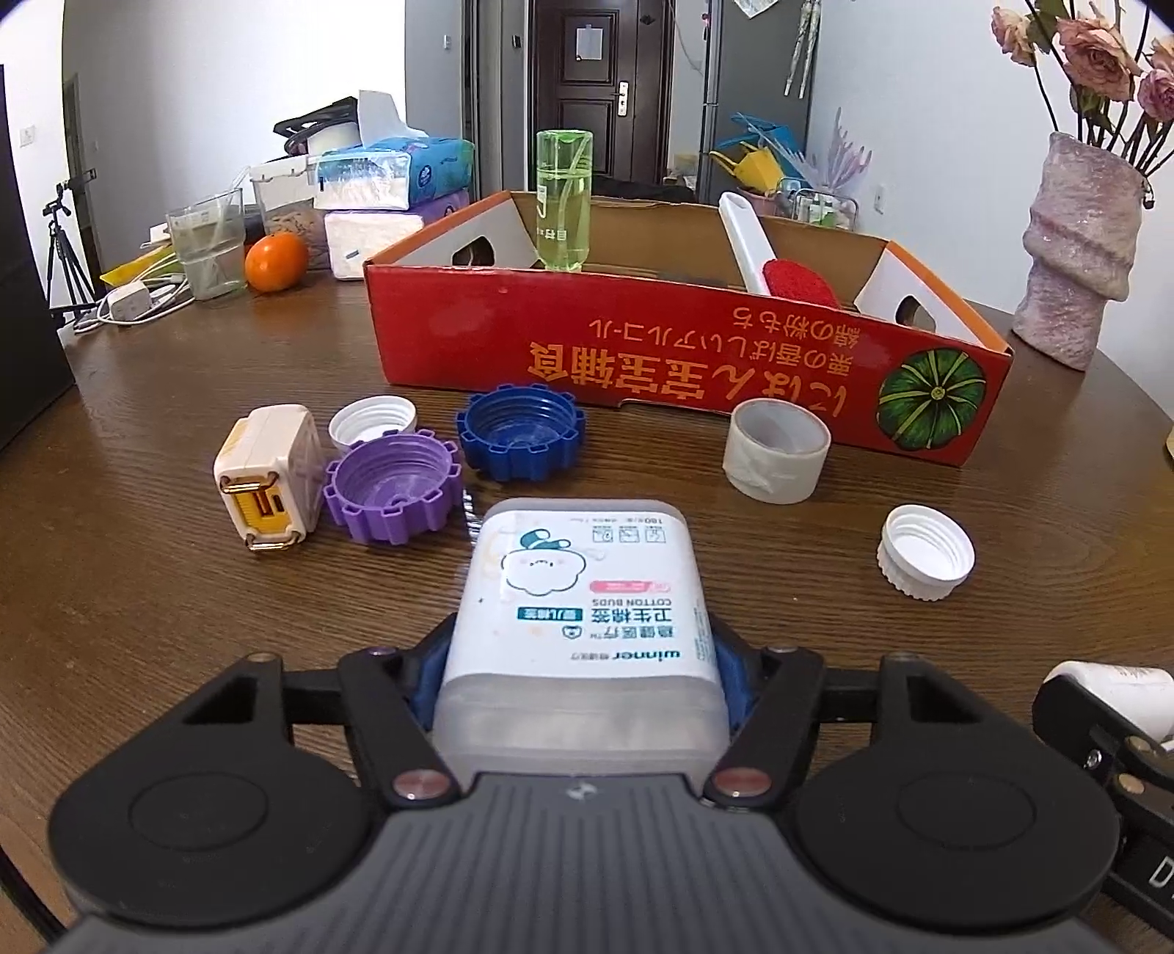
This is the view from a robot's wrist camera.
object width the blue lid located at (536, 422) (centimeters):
5.2
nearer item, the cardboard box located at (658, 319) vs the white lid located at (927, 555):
white lid
